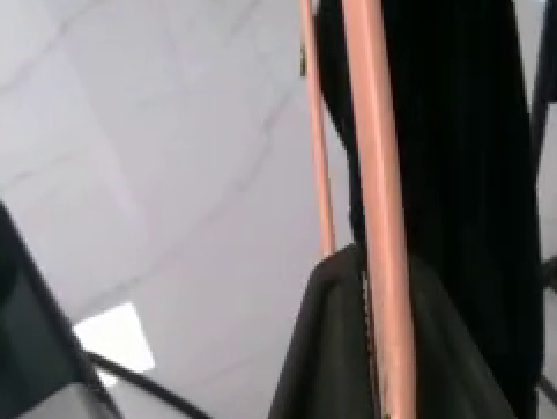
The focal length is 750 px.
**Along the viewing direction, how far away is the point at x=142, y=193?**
1.6 meters

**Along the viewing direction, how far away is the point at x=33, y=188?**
1.7 meters

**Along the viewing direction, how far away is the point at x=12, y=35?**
2.1 meters

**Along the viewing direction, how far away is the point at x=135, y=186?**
1.6 meters

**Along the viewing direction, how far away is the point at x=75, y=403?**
0.5 meters

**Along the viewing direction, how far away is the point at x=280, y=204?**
1.5 meters

